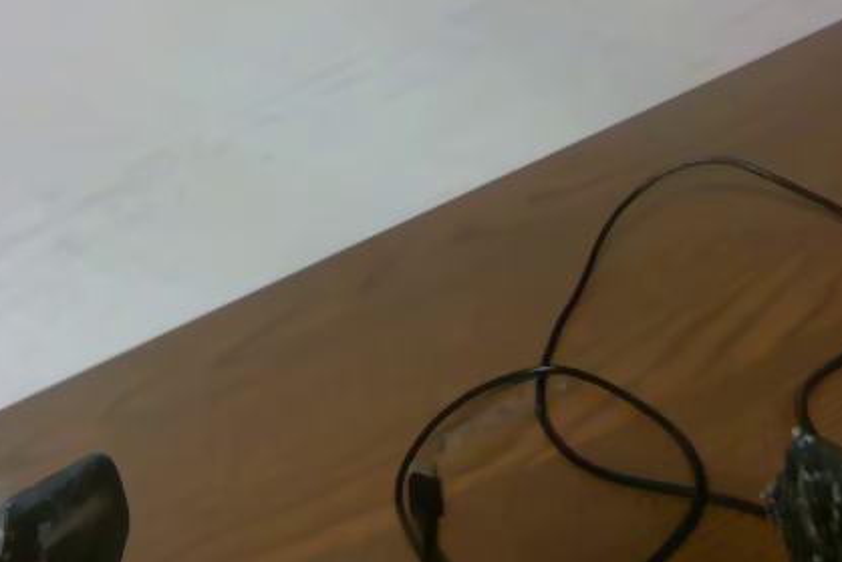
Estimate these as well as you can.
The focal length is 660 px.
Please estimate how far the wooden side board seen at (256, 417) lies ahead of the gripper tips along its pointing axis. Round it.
29 centimetres forward.

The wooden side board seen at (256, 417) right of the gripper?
Nope

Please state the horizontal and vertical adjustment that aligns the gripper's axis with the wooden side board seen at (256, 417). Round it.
12 centimetres left / 20 centimetres down.

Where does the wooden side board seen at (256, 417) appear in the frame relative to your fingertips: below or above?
Above.

